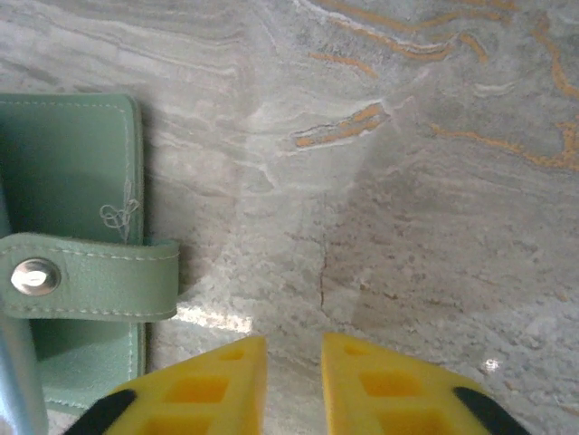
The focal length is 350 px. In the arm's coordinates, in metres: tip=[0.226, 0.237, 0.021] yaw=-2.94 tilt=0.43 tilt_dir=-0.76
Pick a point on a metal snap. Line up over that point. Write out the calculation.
Metal snap: at (34, 276)
Spot straight below the gripper: (301, 339)
Gap right in the picture ≈ -0.056 m
Gap up in the picture ≈ 0.024 m
Picture right, in the arm's axes = (cos(yaw), sin(yaw)) = (cos(-2.94), sin(-2.94)) = (-0.980, -0.200)
Picture up, in the arm's axes = (-sin(yaw), cos(yaw)) = (0.200, -0.980)
Move = gap right × picture right + gap up × picture up = -0.056 × (-0.980, -0.200) + 0.024 × (0.200, -0.980) = (0.060, -0.012) m
Goal = tip + move = (0.226, 0.237) + (0.060, -0.012) = (0.286, 0.225) m
Length of the move = √(0.060² + (-0.012)²) = 0.061 m
Already lined up (within 0.02 m)? 0.061 ≥ 0.02, so no
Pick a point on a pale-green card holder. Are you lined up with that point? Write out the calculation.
Pale-green card holder: at (71, 149)
Spot straight below the gripper: (301, 339)
Gap right in the picture ≈ -0.065 m
Gap up in the picture ≈ 0.056 m
Picture right, in the arm's axes = (cos(yaw), sin(yaw)) = (cos(-2.94), sin(-2.94)) = (-0.980, -0.200)
Picture up, in the arm's axes = (-sin(yaw), cos(yaw)) = (0.200, -0.980)
Move = gap right × picture right + gap up × picture up = -0.065 × (-0.980, -0.200) + 0.056 × (0.200, -0.980) = (0.075, -0.042) m
Goal = tip + move = (0.226, 0.237) + (0.075, -0.042) = (0.301, 0.195) m
Length of the move = √(0.075² + (-0.042)²) = 0.086 m
Lined up (within 0.02 m)? 0.086 ≥ 0.02, so no
